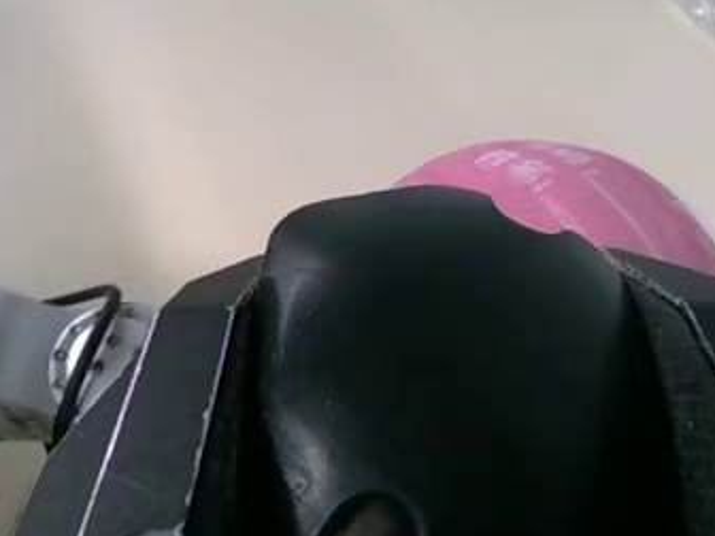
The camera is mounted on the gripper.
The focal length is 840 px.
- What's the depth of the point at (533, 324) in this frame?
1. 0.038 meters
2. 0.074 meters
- 2. 0.074 meters
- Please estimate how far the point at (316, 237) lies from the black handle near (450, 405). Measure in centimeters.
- 2.2 centimeters
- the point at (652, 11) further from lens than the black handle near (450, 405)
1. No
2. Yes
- 2. Yes
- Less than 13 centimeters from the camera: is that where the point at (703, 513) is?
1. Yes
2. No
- 1. Yes
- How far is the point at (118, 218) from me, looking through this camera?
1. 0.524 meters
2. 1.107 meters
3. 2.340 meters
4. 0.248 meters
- 1. 0.524 meters
